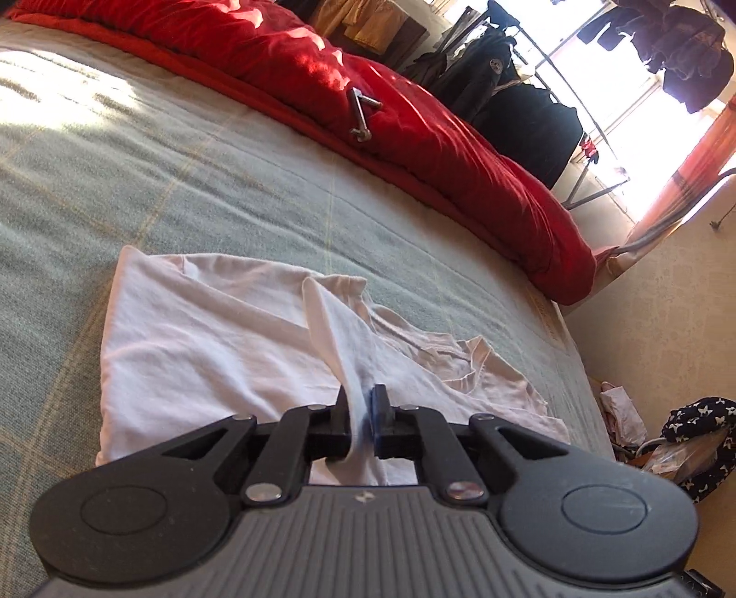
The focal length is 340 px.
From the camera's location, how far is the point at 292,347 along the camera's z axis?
221 millimetres

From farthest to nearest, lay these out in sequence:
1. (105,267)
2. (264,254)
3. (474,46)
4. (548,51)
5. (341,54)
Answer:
(548,51) → (474,46) → (341,54) → (264,254) → (105,267)

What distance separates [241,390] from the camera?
17.6cm

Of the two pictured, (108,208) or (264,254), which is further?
(264,254)

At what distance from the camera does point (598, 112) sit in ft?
6.214

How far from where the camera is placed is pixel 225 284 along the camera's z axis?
22.0cm

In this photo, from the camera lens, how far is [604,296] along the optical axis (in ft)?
5.285

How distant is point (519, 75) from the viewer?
3.806 feet

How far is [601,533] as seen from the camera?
0.124 feet

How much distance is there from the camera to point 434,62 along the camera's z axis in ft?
4.454

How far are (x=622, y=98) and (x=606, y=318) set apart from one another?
1.912 meters

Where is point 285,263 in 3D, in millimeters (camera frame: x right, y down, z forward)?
(-65, -39, 277)

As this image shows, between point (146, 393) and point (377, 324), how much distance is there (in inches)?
7.93

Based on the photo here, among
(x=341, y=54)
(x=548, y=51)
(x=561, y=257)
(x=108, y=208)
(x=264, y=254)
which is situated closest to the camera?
(x=108, y=208)

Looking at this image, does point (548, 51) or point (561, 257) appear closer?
point (561, 257)

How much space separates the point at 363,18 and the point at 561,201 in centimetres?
185.5

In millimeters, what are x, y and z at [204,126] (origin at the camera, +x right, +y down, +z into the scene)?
(-186, -213, 325)

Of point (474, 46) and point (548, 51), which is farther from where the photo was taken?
point (548, 51)

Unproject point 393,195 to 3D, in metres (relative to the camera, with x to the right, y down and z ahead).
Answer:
(0.047, -0.183, 0.523)

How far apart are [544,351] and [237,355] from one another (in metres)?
0.557

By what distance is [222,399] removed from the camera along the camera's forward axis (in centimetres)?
16.6

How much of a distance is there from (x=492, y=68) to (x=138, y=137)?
1329 mm

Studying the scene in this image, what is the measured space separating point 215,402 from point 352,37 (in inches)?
61.43
